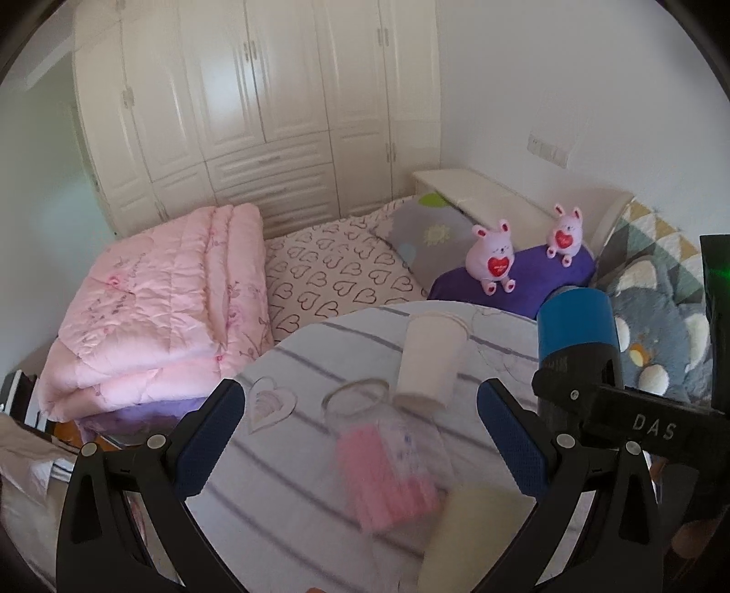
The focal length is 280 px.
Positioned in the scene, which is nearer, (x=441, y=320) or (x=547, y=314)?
(x=547, y=314)

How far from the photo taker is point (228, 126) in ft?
4.135

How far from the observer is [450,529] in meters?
0.140

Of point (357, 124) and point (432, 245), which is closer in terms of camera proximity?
point (432, 245)

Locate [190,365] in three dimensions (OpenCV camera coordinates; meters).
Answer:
(-0.432, 0.167, 0.613)

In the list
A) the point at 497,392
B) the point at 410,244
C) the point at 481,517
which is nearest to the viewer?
the point at 497,392

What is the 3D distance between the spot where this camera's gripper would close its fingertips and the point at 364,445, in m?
0.093

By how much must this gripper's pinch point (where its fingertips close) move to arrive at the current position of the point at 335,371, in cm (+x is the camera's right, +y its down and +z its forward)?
(-2.6, 4.4, 17.6)

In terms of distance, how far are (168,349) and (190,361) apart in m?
0.067

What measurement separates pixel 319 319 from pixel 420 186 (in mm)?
973

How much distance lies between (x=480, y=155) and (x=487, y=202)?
1.458 ft

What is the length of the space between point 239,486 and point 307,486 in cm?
7.0

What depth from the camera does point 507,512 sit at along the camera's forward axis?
0.423 ft

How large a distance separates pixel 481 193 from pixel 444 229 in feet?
1.416

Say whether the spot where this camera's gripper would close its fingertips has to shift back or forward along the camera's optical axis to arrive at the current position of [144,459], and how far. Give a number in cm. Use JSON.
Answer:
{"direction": "back", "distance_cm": 8.0}

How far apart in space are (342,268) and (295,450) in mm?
933

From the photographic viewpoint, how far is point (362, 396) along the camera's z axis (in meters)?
0.219

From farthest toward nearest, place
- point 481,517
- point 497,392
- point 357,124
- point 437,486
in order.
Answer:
1. point 357,124
2. point 437,486
3. point 481,517
4. point 497,392

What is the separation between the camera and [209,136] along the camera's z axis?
1.252 metres

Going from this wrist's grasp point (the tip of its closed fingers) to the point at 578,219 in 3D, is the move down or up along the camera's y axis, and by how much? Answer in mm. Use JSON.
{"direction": "up", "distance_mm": 256}

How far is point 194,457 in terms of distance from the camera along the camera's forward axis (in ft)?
0.206

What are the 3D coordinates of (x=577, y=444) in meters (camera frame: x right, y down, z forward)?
(0.065, 0.043, 0.057)

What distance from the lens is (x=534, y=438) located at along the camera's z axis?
2.52 inches

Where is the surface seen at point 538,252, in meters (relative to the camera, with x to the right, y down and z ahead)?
(0.497, -0.131, 0.658)

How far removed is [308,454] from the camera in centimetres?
23.7

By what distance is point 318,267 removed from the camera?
3.781ft

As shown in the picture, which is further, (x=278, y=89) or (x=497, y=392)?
(x=278, y=89)
